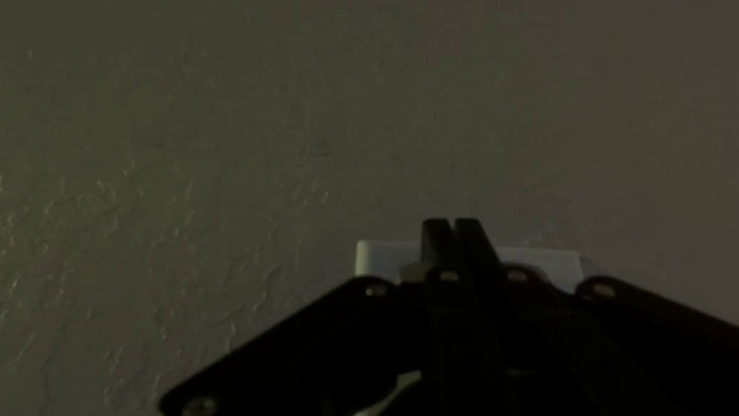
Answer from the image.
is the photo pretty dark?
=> yes, it's quite dimly lit.
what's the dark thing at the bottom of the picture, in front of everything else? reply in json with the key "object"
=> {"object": "robot gripper"}
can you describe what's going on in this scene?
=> a black two-fingered gripper, its fingers close together, is in front of a pale rectangular object on a dull, textured surface that looks like a painted wall. the lighting is dim, and the surface looks bumpier on the left side.
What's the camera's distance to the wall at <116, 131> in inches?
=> It's 8 in away.
